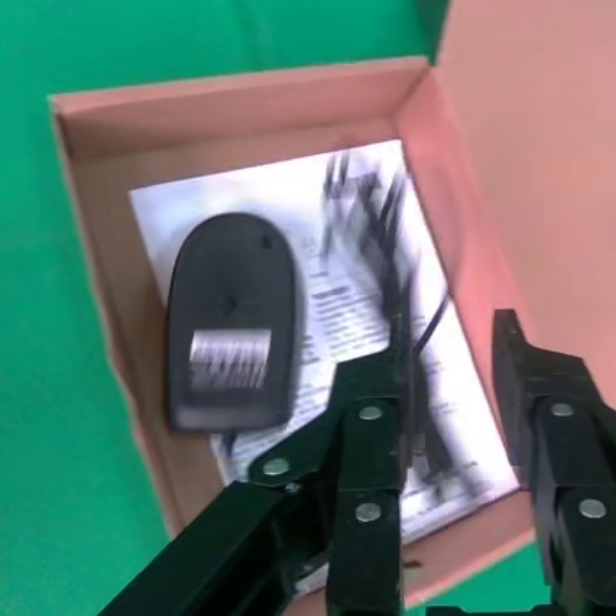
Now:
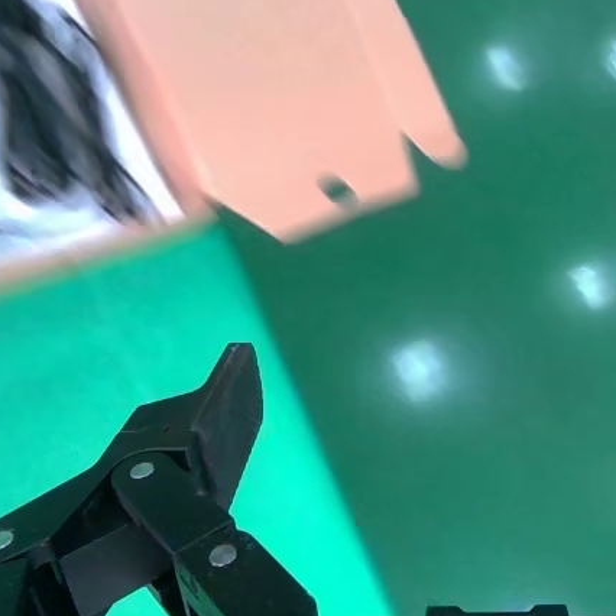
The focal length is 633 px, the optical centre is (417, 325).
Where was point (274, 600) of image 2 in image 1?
on the gripper
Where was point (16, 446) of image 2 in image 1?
out of view
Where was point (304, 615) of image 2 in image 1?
on the gripper
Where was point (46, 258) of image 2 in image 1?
hidden
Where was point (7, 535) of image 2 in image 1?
on the gripper
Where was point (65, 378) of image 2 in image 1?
out of view
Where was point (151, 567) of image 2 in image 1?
on the gripper
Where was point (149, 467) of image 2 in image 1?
on the gripper
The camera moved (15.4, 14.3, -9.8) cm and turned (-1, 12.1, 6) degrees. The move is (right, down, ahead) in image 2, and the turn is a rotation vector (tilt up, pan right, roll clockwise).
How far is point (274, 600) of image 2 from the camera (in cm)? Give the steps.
In image 1: it moves with the camera, so can't triangulate
Estimated depth ≈ 7.5 cm
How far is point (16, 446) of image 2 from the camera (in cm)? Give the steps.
In image 1: out of view, so can't triangulate
Estimated depth ≈ 38.1 cm
